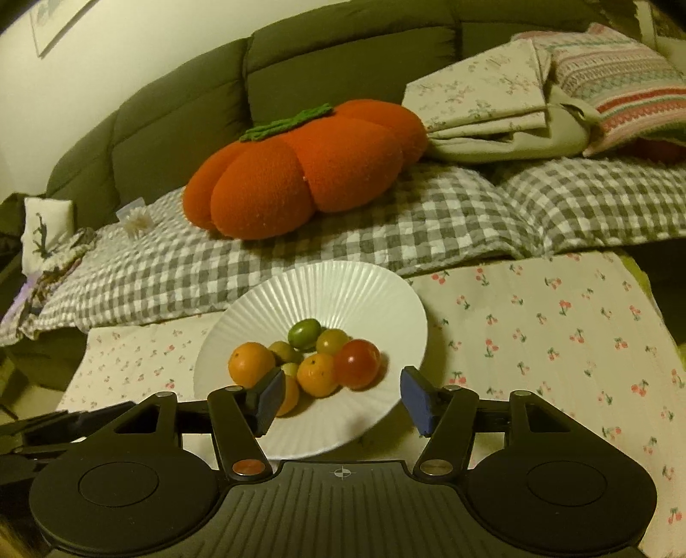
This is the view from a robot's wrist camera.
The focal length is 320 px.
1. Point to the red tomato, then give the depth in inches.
[357, 363], 8.7 inches
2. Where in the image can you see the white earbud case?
not visible
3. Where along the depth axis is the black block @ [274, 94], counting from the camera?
not in view
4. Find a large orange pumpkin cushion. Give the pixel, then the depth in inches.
[300, 172], 12.6 inches
